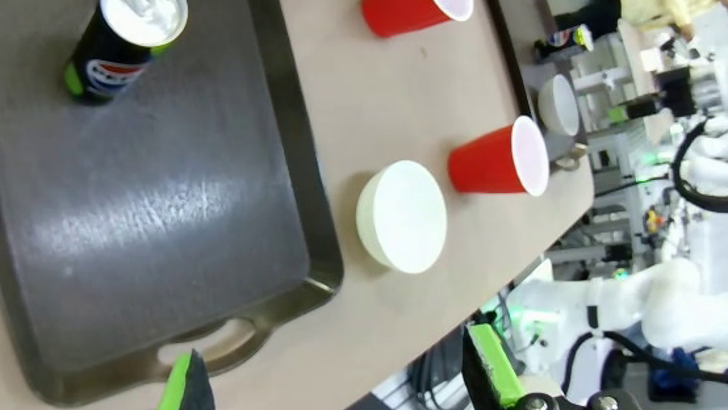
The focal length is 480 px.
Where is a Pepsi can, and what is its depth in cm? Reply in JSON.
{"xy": [126, 28], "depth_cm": 23.5}
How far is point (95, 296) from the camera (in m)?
0.31
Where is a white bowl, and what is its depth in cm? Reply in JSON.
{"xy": [402, 216], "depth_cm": 46.5}
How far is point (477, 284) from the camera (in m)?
0.61
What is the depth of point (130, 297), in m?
0.33
